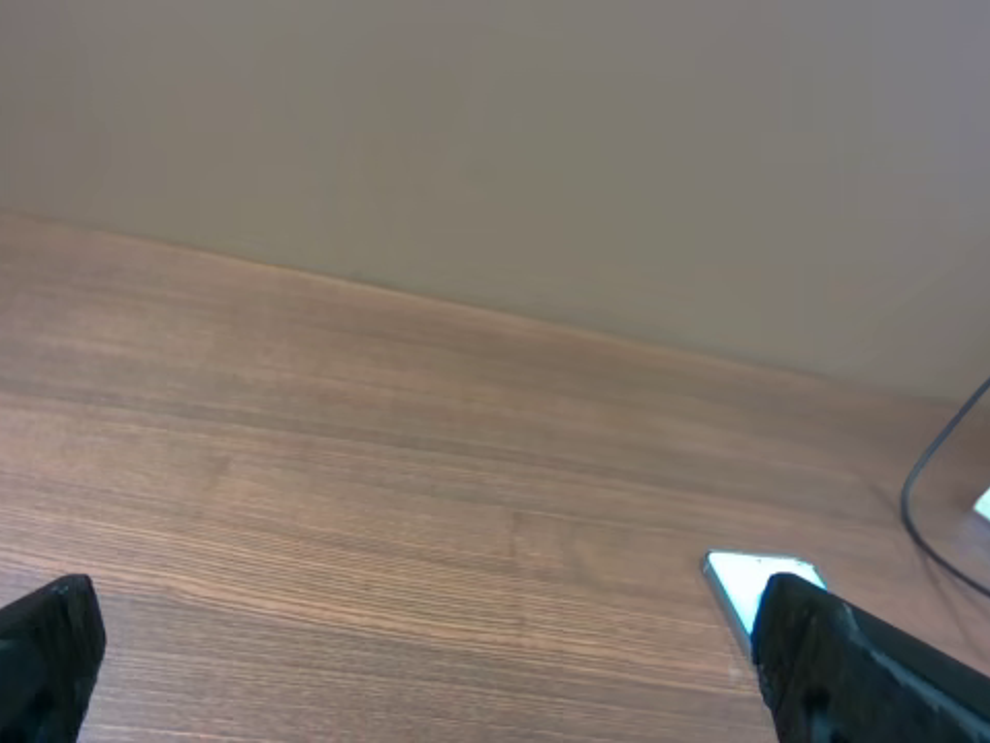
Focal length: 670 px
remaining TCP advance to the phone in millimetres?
219
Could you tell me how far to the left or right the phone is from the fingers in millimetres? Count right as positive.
175
